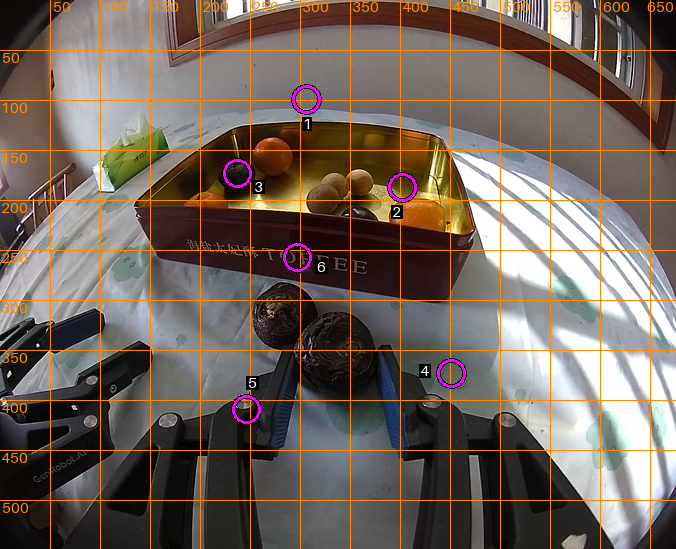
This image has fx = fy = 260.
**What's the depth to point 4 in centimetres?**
about 12.1 centimeters

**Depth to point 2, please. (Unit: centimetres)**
about 23.4 centimeters

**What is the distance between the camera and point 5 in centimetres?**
about 7.2 centimeters

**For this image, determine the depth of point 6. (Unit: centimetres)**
about 14.5 centimeters

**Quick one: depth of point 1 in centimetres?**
about 54.4 centimeters

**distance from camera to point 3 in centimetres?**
about 22.4 centimeters

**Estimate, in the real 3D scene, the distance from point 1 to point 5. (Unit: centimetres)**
about 70.9 centimeters

